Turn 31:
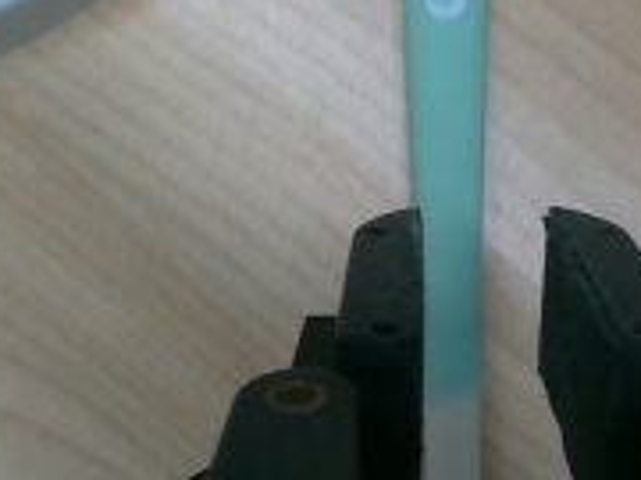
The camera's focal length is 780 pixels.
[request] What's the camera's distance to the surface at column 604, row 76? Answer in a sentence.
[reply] Its depth is about 136 millimetres.
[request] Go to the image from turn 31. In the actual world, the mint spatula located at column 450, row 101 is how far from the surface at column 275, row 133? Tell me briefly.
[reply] About 32 millimetres.
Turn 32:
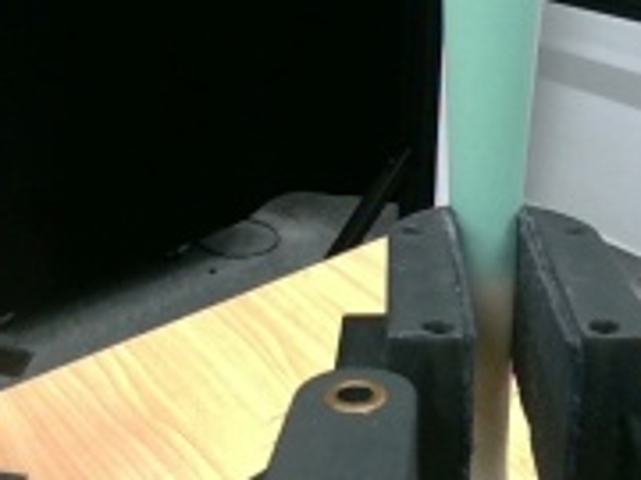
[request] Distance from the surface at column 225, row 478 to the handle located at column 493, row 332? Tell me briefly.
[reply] Roughly 423 millimetres.
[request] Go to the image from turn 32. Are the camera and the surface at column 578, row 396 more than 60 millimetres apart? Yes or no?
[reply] Yes
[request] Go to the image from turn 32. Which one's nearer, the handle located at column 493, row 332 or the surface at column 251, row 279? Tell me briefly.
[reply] Looks like the handle located at column 493, row 332.
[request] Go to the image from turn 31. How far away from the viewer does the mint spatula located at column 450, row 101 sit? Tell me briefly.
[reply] Approximately 134 millimetres.
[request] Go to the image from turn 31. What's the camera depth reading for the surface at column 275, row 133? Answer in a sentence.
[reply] The camera is 141 millimetres from the surface at column 275, row 133.
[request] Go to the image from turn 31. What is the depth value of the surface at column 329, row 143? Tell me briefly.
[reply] Roughly 140 millimetres from the viewpoint.
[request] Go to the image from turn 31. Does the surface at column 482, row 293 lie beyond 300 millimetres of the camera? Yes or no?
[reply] No
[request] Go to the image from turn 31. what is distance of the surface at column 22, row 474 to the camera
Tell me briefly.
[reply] 141 millimetres.
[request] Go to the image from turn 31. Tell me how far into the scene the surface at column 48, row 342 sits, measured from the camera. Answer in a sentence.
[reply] The depth is 142 millimetres.
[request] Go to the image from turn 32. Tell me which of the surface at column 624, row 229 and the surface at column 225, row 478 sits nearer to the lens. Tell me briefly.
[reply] The surface at column 225, row 478, I think.
